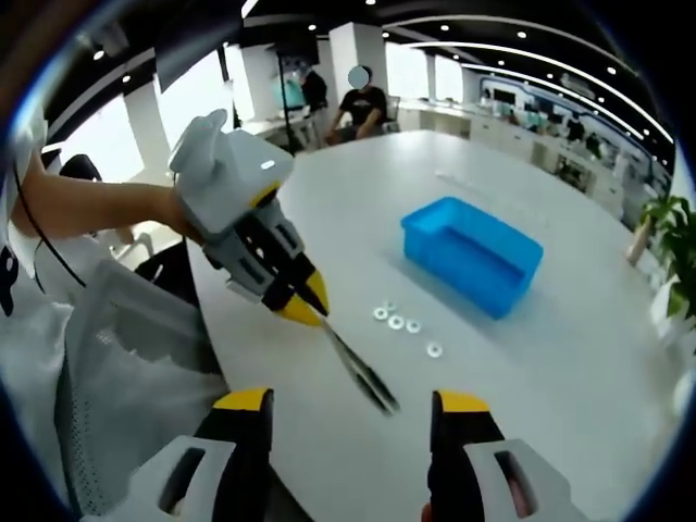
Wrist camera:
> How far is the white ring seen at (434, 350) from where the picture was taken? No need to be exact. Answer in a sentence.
It's about 21 centimetres away.
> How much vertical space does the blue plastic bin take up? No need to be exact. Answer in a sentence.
I'd say 5 centimetres.
